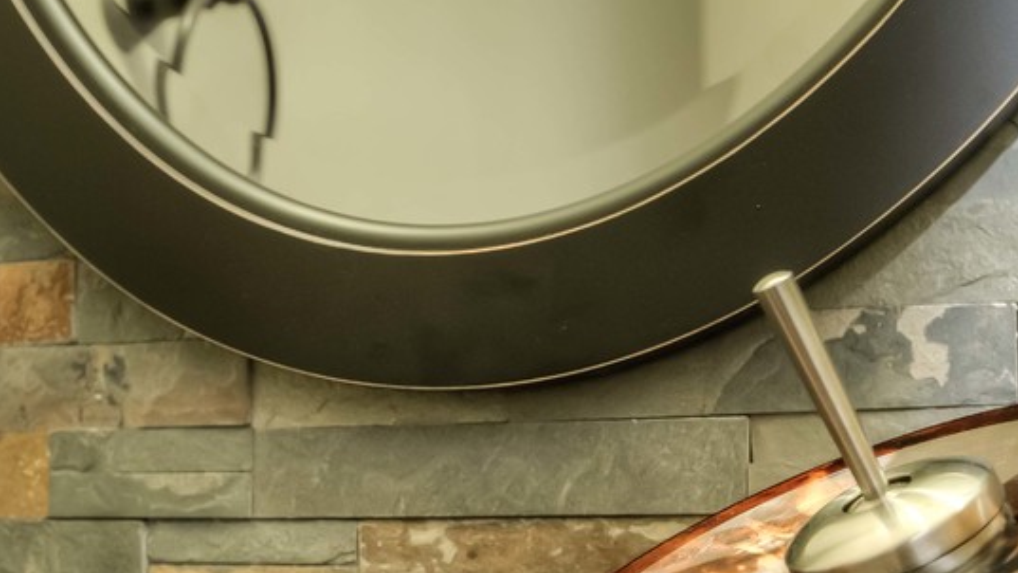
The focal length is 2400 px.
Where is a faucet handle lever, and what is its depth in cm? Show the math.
Position in the image: (821, 380)
Edge pixels: (768, 274), (882, 503)
Span in the image = √((882 − 768)² + (503 − 274)²) = 256 px
True span ≈ 6.7 cm
Distance = focal length × true span / span in the image = 2400 × 6.7 / 256 = 62.8 cm
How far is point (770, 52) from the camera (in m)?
0.749
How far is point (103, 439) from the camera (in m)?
0.868
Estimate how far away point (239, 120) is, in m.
0.823
